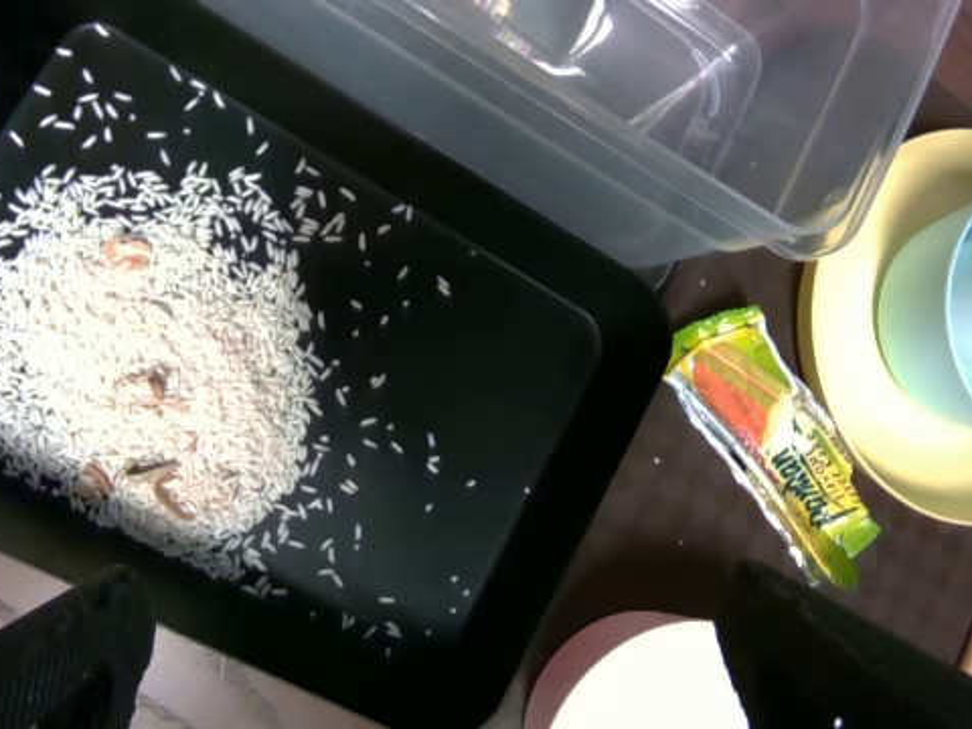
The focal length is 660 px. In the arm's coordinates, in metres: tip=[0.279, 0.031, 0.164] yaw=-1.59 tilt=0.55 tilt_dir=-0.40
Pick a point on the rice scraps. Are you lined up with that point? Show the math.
Rice scraps: at (142, 408)
Spot straight below the gripper: (329, 470)
Error right in the image ≈ -0.070 m
Error up in the image ≈ 0.024 m
Image right, in the arm's axes = (cos(yaw), sin(yaw)) = (cos(-1.59), sin(-1.59)) = (-0.019, -1.000)
Image up, in the arm's axes = (-sin(yaw), cos(yaw)) = (1.000, -0.019)
Move = error right × image right + error up × image up = -0.070 × (-0.019, -1.000) + 0.024 × (1.000, -0.019) = (0.025, 0.070) m
New position = tip + move = (0.279, 0.031) + (0.025, 0.070) = (0.304, 0.101) m
Length of the move = √(0.025² + 0.070²) = 0.074 m
Lined up (within 0.02 m)? 0.074 ≥ 0.02, so no
